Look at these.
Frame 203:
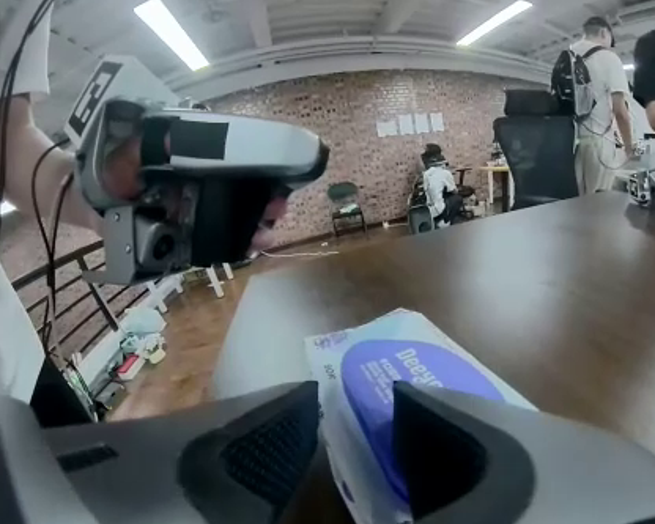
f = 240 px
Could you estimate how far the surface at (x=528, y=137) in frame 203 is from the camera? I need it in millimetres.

887

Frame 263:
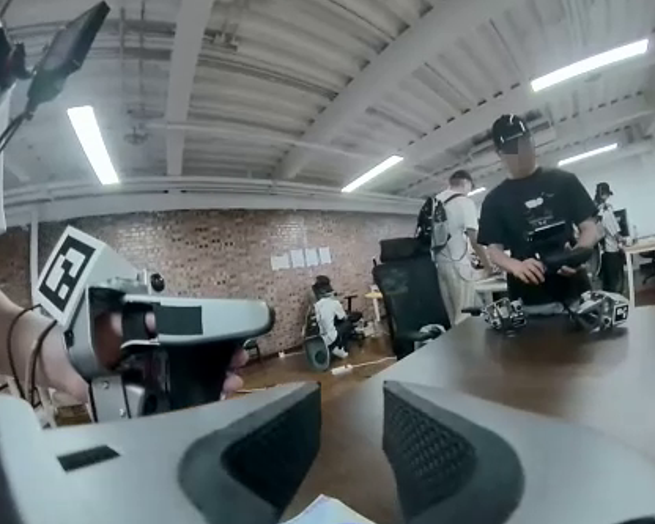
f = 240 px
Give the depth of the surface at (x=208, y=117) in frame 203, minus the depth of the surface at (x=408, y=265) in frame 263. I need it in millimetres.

-1421

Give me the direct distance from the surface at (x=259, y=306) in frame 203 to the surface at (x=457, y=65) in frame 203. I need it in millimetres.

4673

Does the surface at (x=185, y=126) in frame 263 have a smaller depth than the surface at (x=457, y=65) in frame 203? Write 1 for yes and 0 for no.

1

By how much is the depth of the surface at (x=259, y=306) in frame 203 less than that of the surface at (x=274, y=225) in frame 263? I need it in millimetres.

3650

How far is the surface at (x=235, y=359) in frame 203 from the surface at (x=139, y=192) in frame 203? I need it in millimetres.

182

